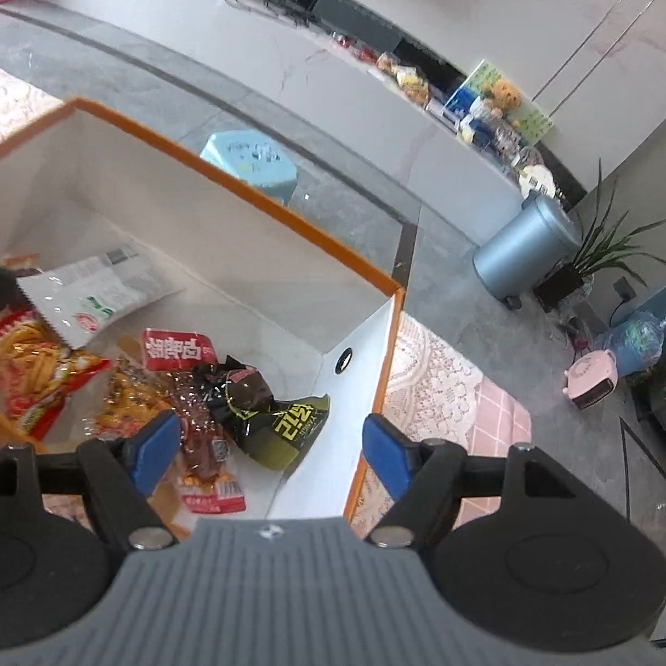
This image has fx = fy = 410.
6.7 cm: is the red-labelled packet at (x=179, y=348) wider than that?
no

Can you estimate how far the red-labelled packet at (x=179, y=348) is from the white packet at (x=97, y=294)? Report lengths in cm. Just the number.
7.1

